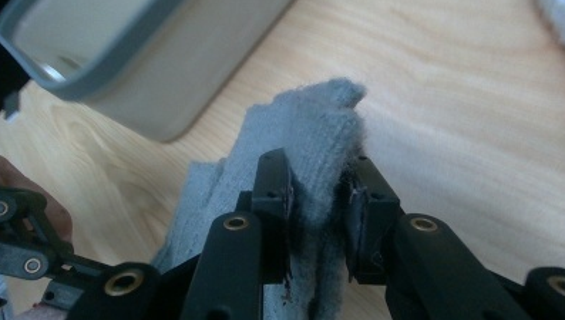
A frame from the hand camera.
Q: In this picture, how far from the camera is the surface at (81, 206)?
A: 25.7 cm
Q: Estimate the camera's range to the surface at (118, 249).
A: 22.3 cm
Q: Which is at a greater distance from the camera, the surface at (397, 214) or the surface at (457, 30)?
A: the surface at (457, 30)
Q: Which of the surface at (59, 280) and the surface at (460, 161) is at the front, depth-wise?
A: the surface at (59, 280)
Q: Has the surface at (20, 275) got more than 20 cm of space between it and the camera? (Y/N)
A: N
